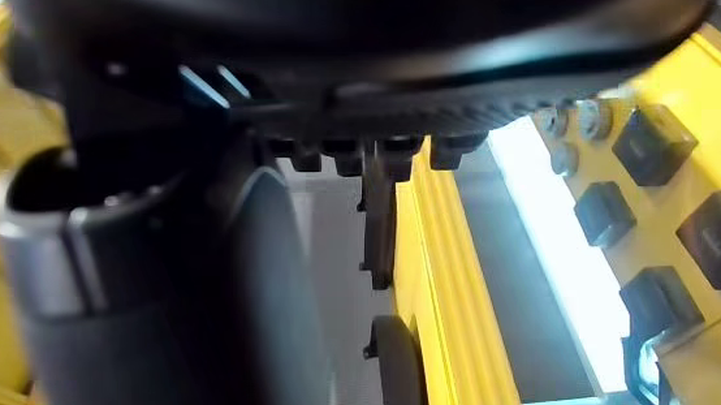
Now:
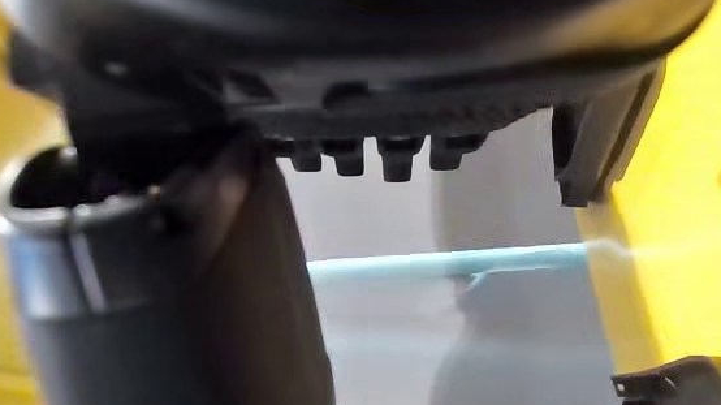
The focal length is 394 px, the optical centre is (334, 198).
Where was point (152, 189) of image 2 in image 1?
on the gripper
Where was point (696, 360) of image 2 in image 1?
out of view
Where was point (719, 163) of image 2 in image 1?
out of view
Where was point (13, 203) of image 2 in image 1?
on the gripper
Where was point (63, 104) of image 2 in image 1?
on the gripper
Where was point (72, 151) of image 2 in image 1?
on the gripper
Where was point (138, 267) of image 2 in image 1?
on the gripper
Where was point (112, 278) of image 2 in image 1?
on the gripper
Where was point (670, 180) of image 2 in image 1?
out of view
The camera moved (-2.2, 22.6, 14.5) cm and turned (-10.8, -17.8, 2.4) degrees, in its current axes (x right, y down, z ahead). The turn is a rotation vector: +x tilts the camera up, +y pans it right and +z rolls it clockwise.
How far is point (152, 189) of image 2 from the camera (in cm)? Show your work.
Same point in image 1: it moves with the camera, so can't triangulate
Estimated depth ≈ 4.7 cm
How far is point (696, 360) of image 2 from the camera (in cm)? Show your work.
Same point in image 1: out of view, so can't triangulate
Estimated depth ≈ 7.2 cm
